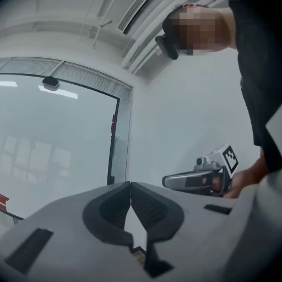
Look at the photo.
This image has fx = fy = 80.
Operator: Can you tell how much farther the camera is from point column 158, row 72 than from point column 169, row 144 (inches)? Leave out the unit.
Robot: 15.4
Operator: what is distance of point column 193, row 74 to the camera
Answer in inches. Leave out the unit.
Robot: 30.0
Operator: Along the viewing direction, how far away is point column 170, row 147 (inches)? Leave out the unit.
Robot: 32.9
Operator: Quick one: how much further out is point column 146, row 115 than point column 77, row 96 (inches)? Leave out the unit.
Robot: 30.4
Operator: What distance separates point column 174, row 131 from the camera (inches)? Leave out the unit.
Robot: 33.3
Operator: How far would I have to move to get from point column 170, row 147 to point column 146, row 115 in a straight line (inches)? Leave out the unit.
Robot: 23.7
